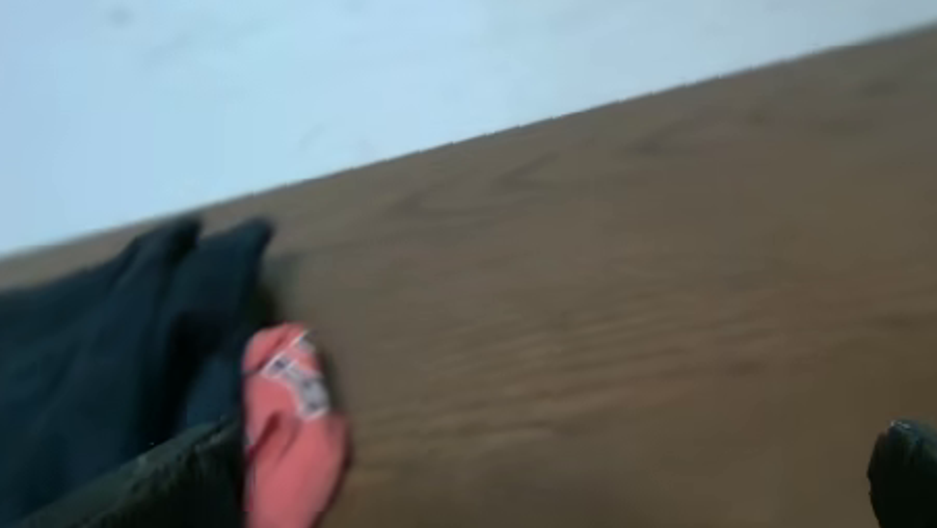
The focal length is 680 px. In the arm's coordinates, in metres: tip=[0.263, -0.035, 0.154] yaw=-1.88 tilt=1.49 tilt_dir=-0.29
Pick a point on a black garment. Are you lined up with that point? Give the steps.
Black garment: pixel (1, 441)
Going straight down, the gripper lands: below the picture
Offset right in the picture ≈ -0.218 m
Offset up in the picture ≈ 0.101 m
Picture right, in the arm's axes = (cos(yaw), sin(yaw)) = (cos(-1.88), sin(-1.88)) = (-0.304, -0.953)
Picture up, in the arm's axes = (-sin(yaw), cos(yaw)) = (0.953, -0.304)
Move = offset right × picture right + offset up × picture up = -0.218 × (-0.304, -0.953) + 0.101 × (0.953, -0.304) = (0.163, 0.177) m
New position = tip + move = (0.263, -0.035) + (0.163, 0.177) = (0.426, 0.142) m
Length of the move = √(0.163² + 0.177²) = 0.241 m
Lined up (within 0.02 m)? 0.241 ≥ 0.02, so no
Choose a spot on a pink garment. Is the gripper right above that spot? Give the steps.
Pink garment: pixel (296, 427)
Going straight down, the gripper lands: below the picture
Offset right in the picture ≈ -0.136 m
Offset up in the picture ≈ 0.141 m
Picture right, in the arm's axes = (cos(yaw), sin(yaw)) = (cos(-1.88), sin(-1.88)) = (-0.304, -0.953)
Picture up, in the arm's axes = (-sin(yaw), cos(yaw)) = (0.953, -0.304)
Move = offset right × picture right + offset up × picture up = -0.136 × (-0.304, -0.953) + 0.141 × (0.953, -0.304) = (0.176, 0.087) m
New position = tip + move = (0.263, -0.035) + (0.176, 0.087) = (0.439, 0.052) m
Length of the move = √(0.176² + 0.087²) = 0.196 m
Lined up (within 0.02 m)? 0.196 ≥ 0.02, so no
